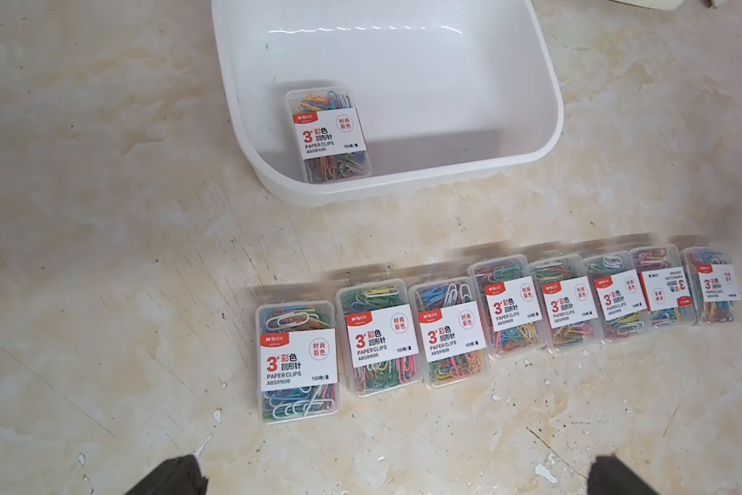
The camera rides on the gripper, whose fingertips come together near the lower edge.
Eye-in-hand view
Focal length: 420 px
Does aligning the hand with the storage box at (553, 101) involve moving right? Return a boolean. true
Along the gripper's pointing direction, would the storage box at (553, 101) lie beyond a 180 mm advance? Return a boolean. true
